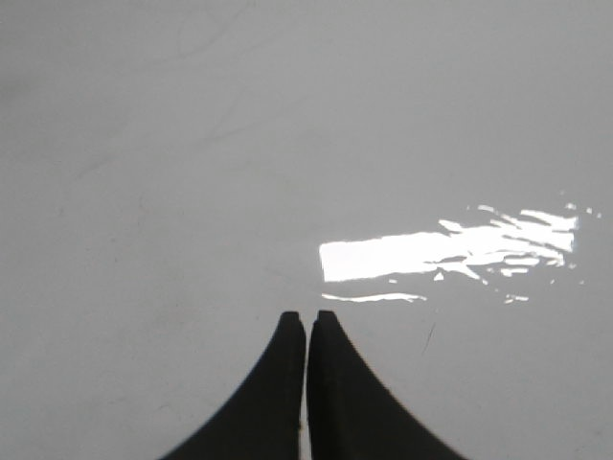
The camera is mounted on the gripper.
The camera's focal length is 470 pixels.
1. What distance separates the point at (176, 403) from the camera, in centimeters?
The point at (176, 403) sits about 22.3 cm away.
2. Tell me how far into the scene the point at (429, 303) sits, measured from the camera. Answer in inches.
The point at (429, 303) sits about 9.6 in away.
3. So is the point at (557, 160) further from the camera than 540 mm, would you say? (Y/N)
N
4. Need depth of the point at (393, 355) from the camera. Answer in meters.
Close to 0.232 m.
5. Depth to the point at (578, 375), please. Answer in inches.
8.8 in or so.
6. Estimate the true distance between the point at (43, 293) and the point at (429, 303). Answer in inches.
Approximately 7.9 in.
